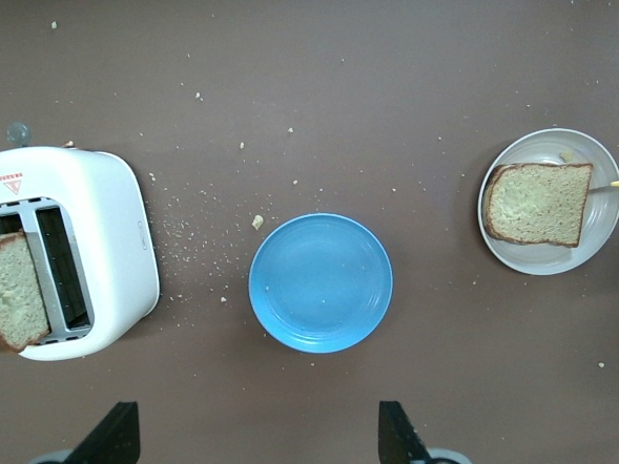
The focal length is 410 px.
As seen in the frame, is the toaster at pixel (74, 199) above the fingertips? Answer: yes
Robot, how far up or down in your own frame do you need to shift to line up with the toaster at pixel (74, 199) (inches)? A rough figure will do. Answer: up 4
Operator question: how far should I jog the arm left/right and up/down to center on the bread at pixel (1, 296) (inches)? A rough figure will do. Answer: left 10, up 0
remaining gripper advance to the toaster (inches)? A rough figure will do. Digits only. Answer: 10
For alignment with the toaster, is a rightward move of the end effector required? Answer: no
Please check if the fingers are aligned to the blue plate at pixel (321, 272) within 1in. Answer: no
